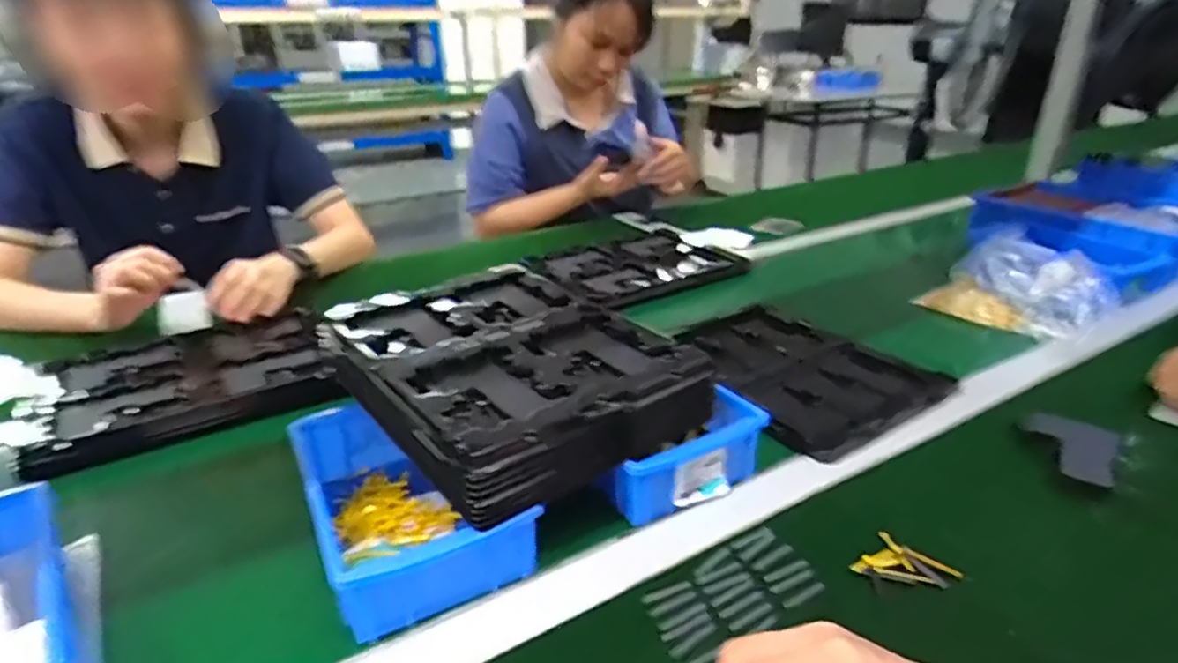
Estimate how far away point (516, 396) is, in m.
0.515
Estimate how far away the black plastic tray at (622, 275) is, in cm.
98.9
